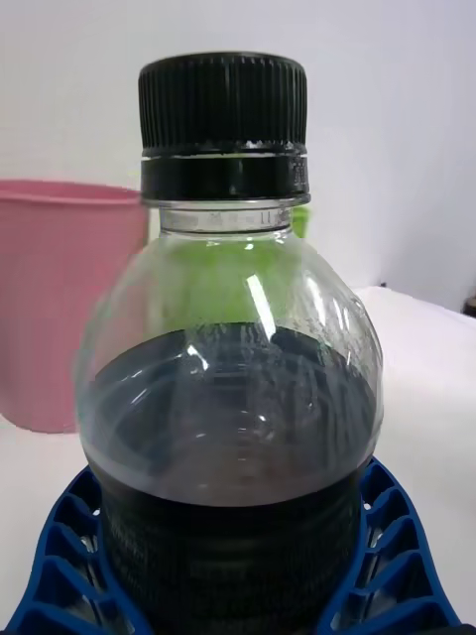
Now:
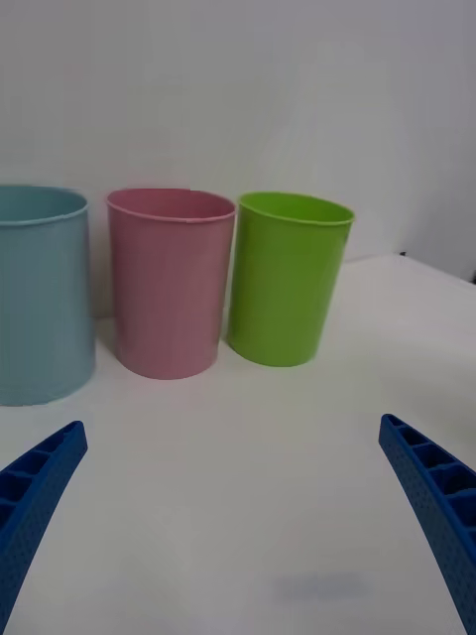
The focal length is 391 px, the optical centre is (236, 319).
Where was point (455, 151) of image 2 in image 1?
[433, 174]
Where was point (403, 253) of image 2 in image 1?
[383, 284]
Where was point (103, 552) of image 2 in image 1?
out of view
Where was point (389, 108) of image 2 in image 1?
[356, 120]
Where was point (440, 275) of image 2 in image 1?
[427, 306]
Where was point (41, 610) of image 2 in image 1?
out of view
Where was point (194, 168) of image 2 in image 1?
[121, 169]
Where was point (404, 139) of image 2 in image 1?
[376, 156]
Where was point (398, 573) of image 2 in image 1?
out of view
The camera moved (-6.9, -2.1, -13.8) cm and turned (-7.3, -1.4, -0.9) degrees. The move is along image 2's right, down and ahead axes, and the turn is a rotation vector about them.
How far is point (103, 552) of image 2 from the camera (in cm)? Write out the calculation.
Same point in image 1: out of view, so can't triangulate
Depth by eye ≈ 32.0 cm
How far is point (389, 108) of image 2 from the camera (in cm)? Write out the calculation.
Same point in image 1: (356, 120)
Lens distortion: small
Corrected for the turn = (356, 120) rotated by (7.3, 1.4, 0.9) degrees = (380, 53)
Parallax in y = 53 − 108 = -55 px
Pixels from centre = 53 − 319 = -266 px
Depth = (focal length × move down − pixels from centre × move ahead) / parallax = (391 × (-2.1) − (-266) × (-13.8)) / (-55) = (-821.1 − 3670.8) / (-55) = -4491.9 / (-55) = 81.7 cm
